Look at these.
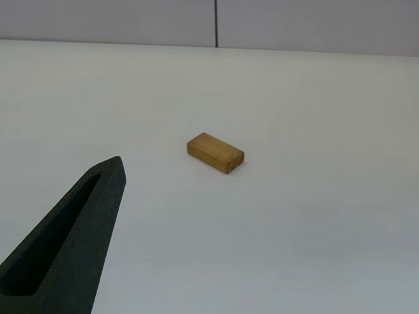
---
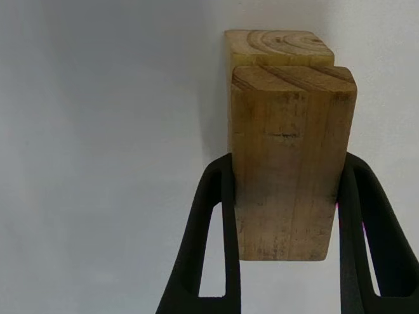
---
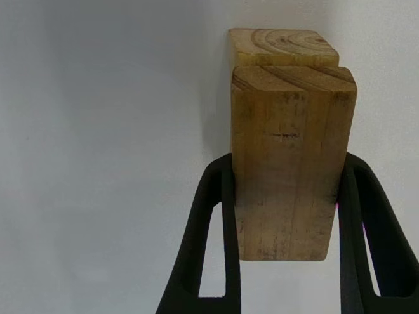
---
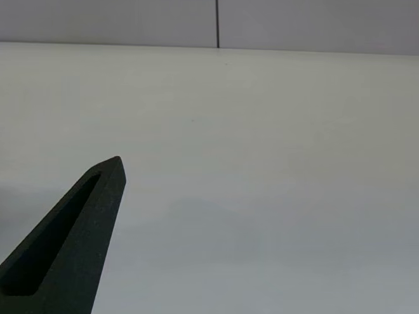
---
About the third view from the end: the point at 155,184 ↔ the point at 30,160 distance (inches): 2.7
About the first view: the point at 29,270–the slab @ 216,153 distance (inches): 14.1
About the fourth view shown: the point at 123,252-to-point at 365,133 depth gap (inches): 6.3
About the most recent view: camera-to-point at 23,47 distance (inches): 27.3
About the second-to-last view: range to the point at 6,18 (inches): 7.1
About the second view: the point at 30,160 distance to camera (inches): 8.3
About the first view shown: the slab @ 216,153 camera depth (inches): 17.2
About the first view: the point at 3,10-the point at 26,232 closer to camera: point at 26,232
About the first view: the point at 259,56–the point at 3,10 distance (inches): 16.5
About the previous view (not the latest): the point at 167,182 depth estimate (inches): 9.5
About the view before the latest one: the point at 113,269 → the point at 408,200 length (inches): 7.3
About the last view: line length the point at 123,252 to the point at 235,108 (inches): 10.6
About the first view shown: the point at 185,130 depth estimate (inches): 19.8
